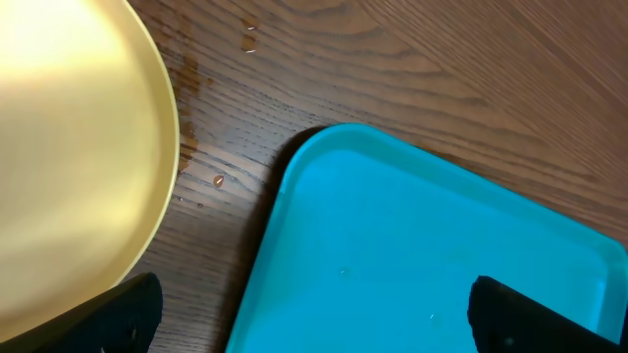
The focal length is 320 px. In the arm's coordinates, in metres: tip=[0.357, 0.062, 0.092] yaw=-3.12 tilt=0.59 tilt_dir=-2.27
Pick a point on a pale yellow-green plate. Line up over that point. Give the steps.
Pale yellow-green plate: at (90, 126)
Going straight down, the gripper lands at: (244, 230)
Error right in the picture: about -0.075 m
Error up in the picture: about 0.057 m
Picture right, in the arm's axes = (cos(yaw), sin(yaw)) = (cos(-3.12), sin(-3.12)) = (-1.000, -0.022)
Picture up, in the arm's axes = (-sin(yaw), cos(yaw)) = (0.022, -1.000)
Move = error right * picture right + error up * picture up = -0.075 * (-1.000, -0.022) + 0.057 * (0.022, -1.000) = (0.076, -0.055) m
Target = tip + move = (0.357, 0.062) + (0.076, -0.055) = (0.433, 0.007) m
Distance to move = sqrt(0.076^2 + (-0.055)^2) = 0.094 m
Lined up already (within 0.02 m)? 0.094 >= 0.02, so no
